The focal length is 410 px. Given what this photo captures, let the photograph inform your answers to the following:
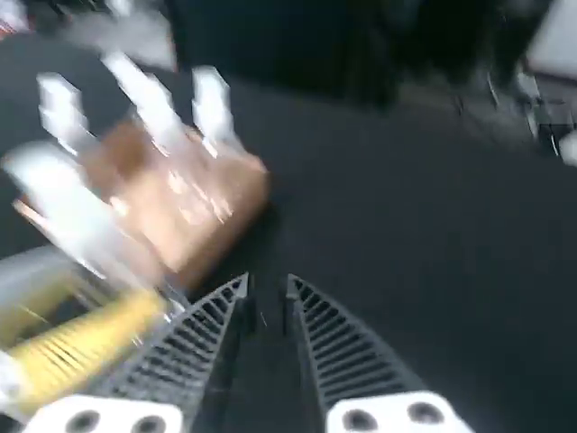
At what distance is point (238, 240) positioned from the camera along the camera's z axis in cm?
35.6

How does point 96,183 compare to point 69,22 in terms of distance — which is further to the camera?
point 69,22

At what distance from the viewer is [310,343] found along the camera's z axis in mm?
97

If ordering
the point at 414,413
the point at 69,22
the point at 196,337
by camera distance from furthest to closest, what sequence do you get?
the point at 69,22 → the point at 196,337 → the point at 414,413

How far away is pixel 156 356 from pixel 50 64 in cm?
52.8

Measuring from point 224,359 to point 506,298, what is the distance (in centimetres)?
29.4

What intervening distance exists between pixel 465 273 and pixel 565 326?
78mm

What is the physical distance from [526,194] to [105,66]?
0.480 m

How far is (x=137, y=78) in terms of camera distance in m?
0.309

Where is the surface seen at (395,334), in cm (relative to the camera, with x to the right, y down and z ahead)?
(8.5, 9.2, 30.9)

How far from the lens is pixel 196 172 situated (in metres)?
0.378

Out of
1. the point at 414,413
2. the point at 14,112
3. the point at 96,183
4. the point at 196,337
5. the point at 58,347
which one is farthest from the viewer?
the point at 14,112

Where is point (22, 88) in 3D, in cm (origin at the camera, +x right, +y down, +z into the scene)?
(-30.6, -14.5, 48.0)

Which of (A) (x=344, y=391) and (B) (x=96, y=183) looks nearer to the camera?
(A) (x=344, y=391)

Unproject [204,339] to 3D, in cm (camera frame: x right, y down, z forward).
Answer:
(-1.9, 3.1, 9.9)

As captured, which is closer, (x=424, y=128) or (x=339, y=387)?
(x=339, y=387)

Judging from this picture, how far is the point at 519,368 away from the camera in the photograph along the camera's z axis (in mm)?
294

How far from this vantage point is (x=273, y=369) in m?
0.298

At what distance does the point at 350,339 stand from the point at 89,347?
0.361 feet

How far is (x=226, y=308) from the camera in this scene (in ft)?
0.366

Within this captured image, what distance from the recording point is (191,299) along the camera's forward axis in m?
0.328

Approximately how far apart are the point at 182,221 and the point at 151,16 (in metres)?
1.749

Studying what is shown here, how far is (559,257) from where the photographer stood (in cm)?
33.9
